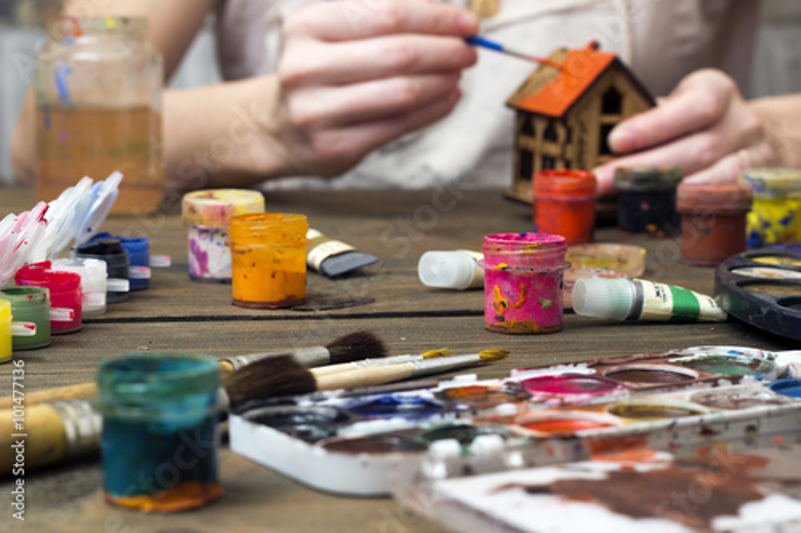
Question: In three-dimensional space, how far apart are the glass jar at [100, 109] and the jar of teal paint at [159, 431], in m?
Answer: 0.484 m

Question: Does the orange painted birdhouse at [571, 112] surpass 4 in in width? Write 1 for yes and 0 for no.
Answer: 0

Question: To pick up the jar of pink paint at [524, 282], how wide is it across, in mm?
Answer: 31 mm

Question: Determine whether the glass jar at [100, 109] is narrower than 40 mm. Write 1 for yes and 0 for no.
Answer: 0

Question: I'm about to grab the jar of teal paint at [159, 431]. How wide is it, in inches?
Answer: 1.3 in

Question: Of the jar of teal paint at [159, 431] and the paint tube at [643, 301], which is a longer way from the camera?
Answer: the paint tube

